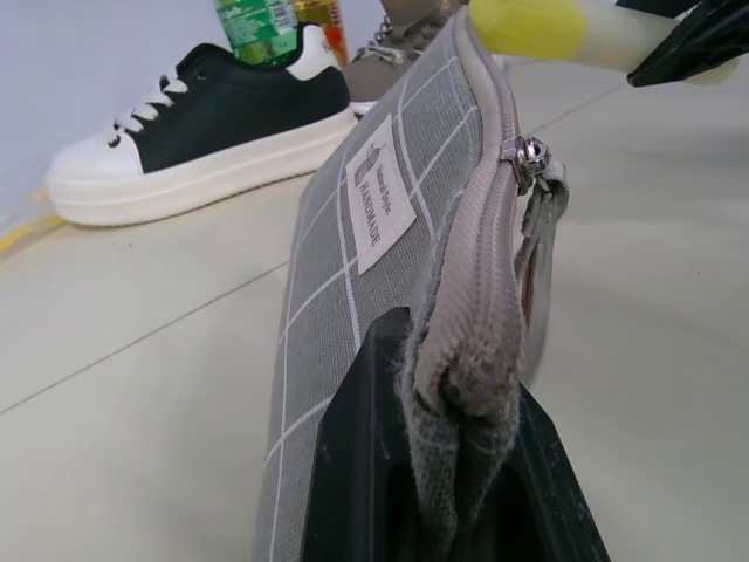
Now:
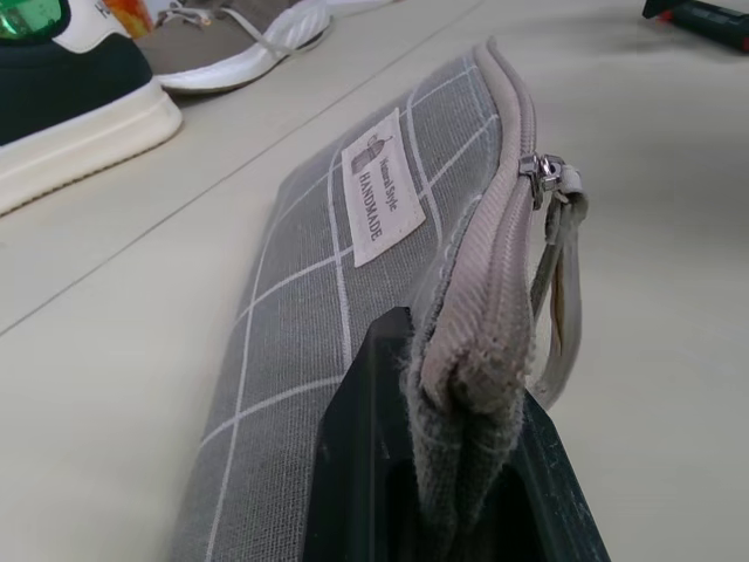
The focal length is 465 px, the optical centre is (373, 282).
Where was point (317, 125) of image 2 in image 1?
hidden
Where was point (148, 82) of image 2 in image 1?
[344, 109]
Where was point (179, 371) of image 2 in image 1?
hidden
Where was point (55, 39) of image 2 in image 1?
[287, 68]
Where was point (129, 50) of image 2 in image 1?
[337, 81]
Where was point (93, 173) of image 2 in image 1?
[283, 179]
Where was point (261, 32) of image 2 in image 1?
hidden
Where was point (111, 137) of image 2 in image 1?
[306, 152]
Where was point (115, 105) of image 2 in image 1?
[315, 126]
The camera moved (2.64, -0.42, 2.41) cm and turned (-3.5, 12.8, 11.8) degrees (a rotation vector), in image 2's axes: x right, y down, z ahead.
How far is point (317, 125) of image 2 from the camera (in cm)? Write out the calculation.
Same point in image 1: hidden, so can't triangulate
Depth by eye: about 32.3 cm
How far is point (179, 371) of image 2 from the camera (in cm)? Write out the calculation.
Same point in image 1: hidden, so can't triangulate
Depth by eye: about 16.2 cm
